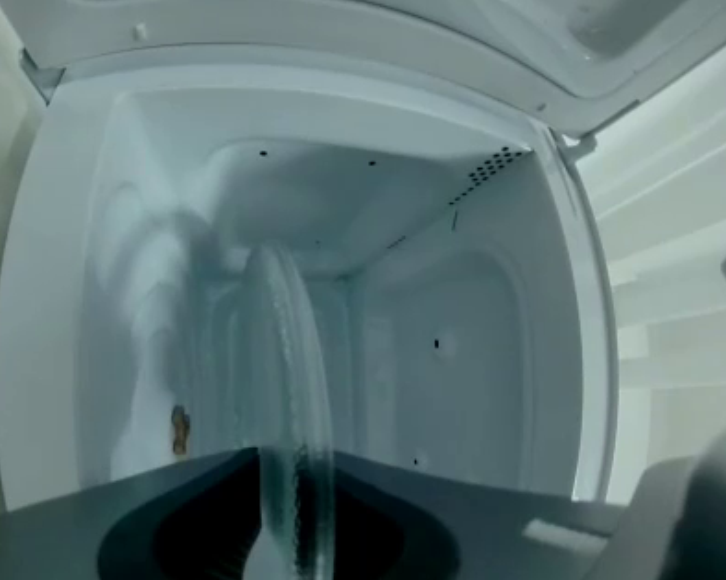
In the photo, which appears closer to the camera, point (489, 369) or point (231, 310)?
point (489, 369)

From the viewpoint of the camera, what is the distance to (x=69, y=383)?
0.131ft

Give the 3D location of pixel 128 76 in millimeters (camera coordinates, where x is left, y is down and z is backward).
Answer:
(67, -72, -56)

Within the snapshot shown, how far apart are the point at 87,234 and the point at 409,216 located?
18.4 centimetres

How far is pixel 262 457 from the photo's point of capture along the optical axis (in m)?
0.09

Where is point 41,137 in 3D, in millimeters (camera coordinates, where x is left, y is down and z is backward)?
(91, -52, -43)

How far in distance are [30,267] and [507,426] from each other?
208 millimetres

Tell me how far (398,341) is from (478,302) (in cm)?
10.9

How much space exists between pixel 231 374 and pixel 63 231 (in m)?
0.26

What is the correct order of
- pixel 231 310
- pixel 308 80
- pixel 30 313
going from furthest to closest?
pixel 231 310 → pixel 308 80 → pixel 30 313

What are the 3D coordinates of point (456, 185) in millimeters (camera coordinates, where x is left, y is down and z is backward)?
(-52, -57, -155)

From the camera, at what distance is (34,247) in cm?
3.9

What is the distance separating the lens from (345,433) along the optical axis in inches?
12.38

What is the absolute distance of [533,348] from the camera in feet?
0.42

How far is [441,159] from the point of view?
131 millimetres

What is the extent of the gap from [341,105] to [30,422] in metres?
0.14

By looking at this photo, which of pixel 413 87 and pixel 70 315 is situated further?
pixel 413 87

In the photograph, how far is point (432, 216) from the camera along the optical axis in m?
0.19

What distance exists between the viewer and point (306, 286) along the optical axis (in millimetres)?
322

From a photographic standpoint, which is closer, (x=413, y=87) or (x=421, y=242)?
(x=413, y=87)

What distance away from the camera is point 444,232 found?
191 millimetres

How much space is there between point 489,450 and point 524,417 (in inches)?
1.55

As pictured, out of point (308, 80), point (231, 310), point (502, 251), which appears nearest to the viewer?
point (308, 80)
